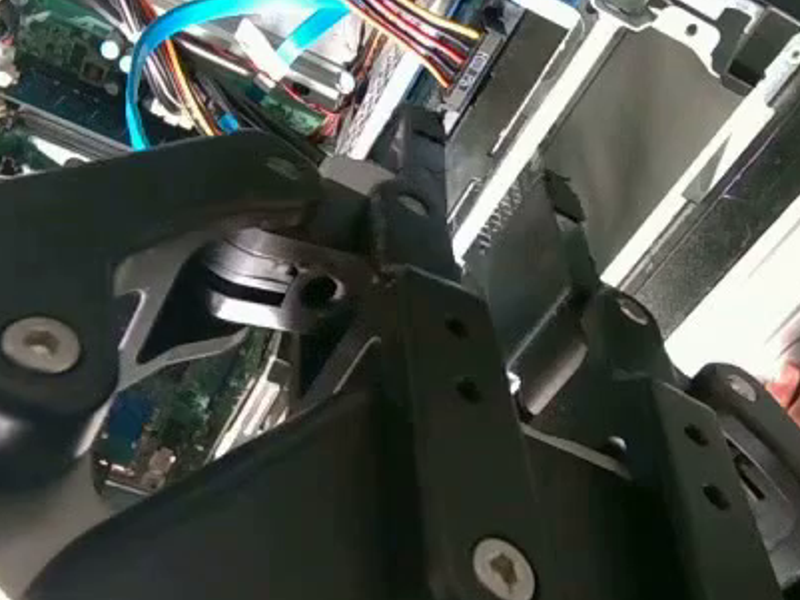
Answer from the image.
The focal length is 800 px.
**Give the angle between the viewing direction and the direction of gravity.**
39°

